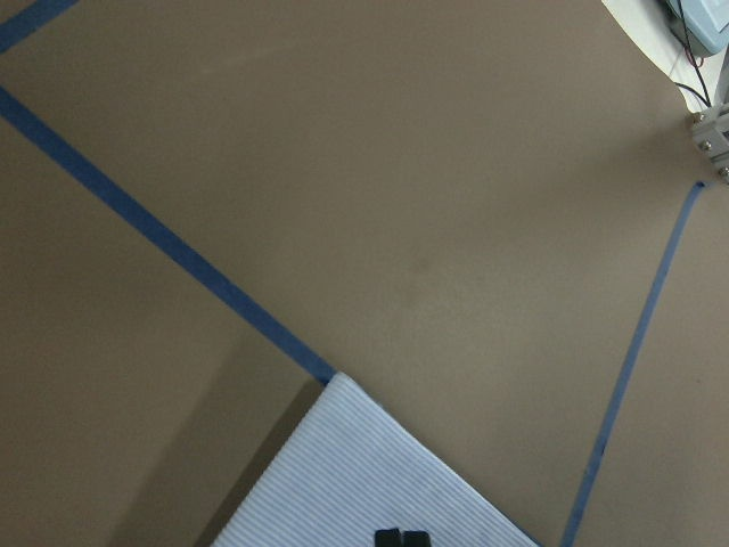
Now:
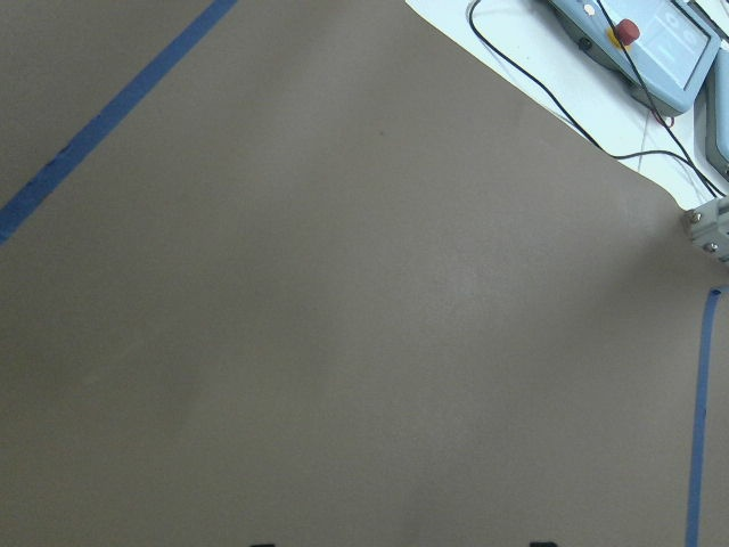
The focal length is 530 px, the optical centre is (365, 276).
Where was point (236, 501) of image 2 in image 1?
[295, 200]
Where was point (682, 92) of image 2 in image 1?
[717, 34]
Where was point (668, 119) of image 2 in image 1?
[698, 58]
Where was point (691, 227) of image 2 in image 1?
[693, 126]
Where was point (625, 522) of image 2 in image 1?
[582, 321]
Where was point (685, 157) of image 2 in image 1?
[705, 98]
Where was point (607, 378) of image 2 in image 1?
[593, 217]
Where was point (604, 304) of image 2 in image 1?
[604, 162]
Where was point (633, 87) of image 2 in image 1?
[674, 18]
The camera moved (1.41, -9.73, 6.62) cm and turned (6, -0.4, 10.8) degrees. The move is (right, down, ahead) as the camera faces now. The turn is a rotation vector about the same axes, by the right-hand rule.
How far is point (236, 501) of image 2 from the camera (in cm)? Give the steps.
In image 1: (295, 200)
Lens distortion: small
Corrected for the turn = (295, 200) rotated by (-6, 0.4, -10.8) degrees = (292, 270)
Disparity in y = 270 - 501 = -231 px
Pixels from centre = 270 - 276 = -6 px
Depth = (focal length * move down - pixels from centre * move ahead) / disparity = (530 * (-9.73) - (-6) * 6.62) / (-231) = (-5156.9 - (-39.72)) / (-231) = -5117.18 / (-231) = 22.2 cm
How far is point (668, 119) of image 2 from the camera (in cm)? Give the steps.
In image 1: (698, 58)
Lens distortion: small
Corrected for the turn = (698, 58) rotated by (-6, 0.4, -10.8) degrees = (649, 64)
Disparity in y = 64 - 119 = -55 px
Pixels from centre = 64 - 276 = -212 px
Depth = (focal length * move down - pixels from centre * move ahead) / disparity = (530 * (-9.73) - (-212) * 6.62) / (-55) = (-5156.9 - (-1403.44)) / (-55) = -3753.46 / (-55) = 68.2 cm
